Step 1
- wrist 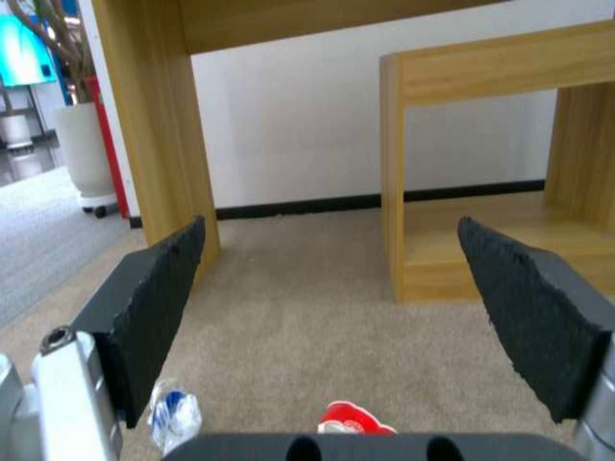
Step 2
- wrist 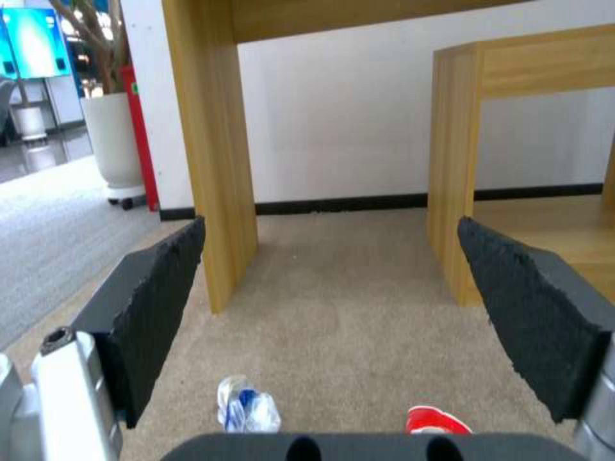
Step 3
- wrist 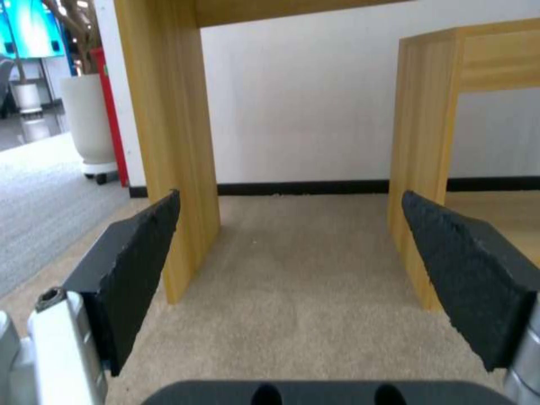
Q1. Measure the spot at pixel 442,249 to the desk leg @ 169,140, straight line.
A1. 70.1 centimetres

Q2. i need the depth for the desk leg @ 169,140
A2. 70.3 centimetres

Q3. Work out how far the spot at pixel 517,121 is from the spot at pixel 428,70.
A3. 73.4 centimetres

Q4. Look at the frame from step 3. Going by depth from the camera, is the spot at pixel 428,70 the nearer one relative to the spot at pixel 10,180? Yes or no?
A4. yes

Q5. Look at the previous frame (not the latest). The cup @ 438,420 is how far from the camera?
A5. 50.8 centimetres

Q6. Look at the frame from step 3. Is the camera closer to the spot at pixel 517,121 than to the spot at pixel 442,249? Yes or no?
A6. no

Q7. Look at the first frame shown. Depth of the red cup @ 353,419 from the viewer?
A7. 52.9 centimetres

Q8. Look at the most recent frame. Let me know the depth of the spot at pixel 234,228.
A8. 105.8 centimetres

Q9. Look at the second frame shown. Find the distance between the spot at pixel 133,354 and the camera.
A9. 7.6 centimetres

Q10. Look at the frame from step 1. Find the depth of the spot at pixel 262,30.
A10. 99.0 centimetres

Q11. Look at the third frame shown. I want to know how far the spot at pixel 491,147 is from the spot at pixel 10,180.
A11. 278.9 centimetres

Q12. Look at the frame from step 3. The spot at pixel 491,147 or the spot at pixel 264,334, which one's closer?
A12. the spot at pixel 264,334

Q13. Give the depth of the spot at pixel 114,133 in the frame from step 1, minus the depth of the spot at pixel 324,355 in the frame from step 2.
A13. 72.1 centimetres

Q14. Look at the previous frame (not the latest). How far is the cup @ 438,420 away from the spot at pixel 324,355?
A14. 26.0 centimetres

